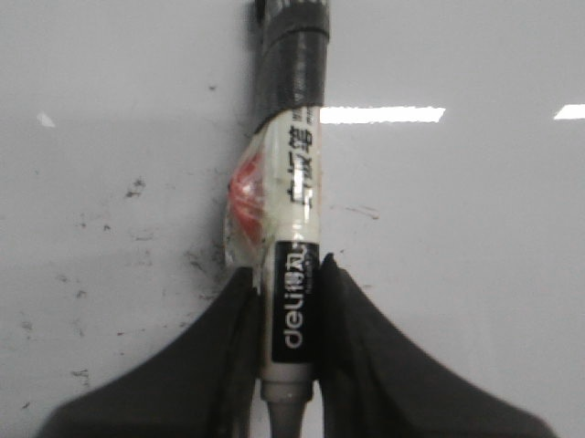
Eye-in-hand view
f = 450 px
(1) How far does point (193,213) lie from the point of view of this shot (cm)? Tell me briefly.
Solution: About 14.9 centimeters from the camera.
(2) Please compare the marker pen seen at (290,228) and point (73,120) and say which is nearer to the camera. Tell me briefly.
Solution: the marker pen seen at (290,228)
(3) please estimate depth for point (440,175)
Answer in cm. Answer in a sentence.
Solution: It's roughly 15.5 centimeters from the lens.
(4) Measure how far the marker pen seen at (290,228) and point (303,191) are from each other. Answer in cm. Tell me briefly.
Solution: roughly 1.1 centimeters
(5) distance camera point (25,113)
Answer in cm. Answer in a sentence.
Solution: That's 14.0 centimeters.
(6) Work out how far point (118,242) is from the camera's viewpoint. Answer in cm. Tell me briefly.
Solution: About 14.8 centimeters from the camera.
